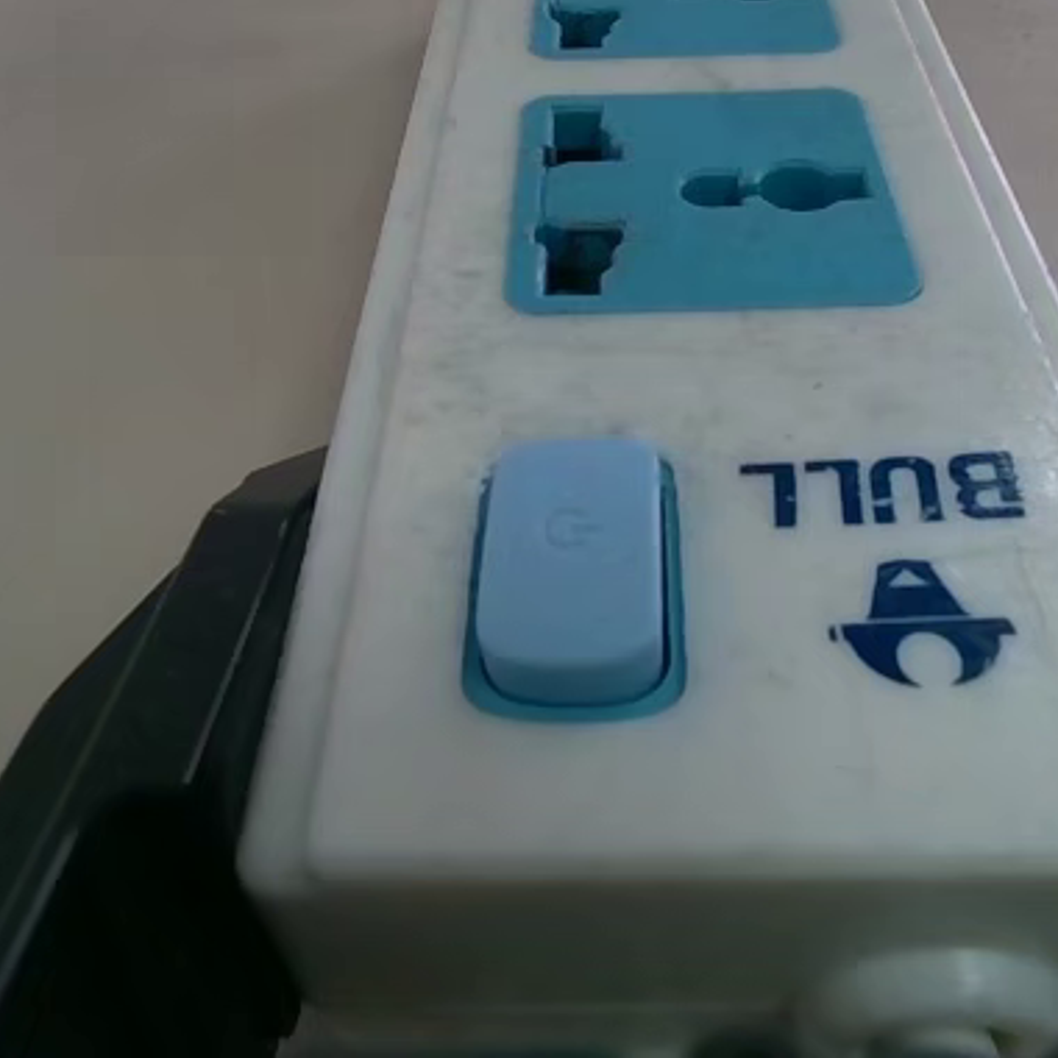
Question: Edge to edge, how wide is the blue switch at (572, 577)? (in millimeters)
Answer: 13 mm

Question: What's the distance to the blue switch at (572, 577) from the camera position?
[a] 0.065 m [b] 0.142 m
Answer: a

